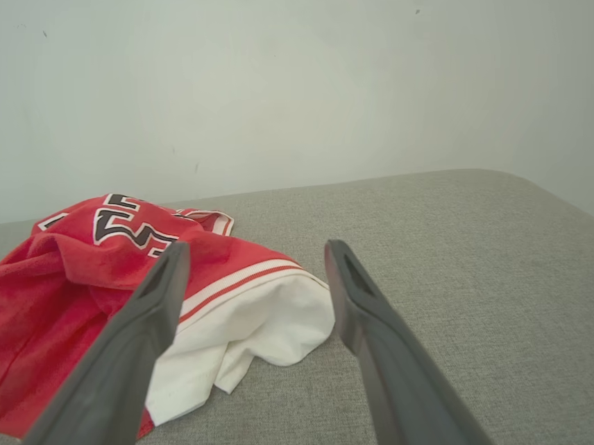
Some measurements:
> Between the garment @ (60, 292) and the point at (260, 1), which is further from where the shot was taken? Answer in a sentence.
The farther one is the point at (260, 1).
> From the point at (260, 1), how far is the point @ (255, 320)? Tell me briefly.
Around 19.4 inches.
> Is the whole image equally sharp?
No, the gripper fingers in the foreground look blurry while the surface behind them is clearer.
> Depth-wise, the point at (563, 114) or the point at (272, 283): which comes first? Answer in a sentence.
The point at (272, 283) sits closer.
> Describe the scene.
A crumpled red and white piece of fabric with black and white lettering or numbers lies on a grey textured surface. Two dark gripper fingers reach in from the bottom, and a plain pale wall fills the background.
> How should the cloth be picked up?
Pinch a raised fold gently between the fingers and lift slowly so the fabric doesn't slip or snag.
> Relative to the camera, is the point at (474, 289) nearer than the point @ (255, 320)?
No.
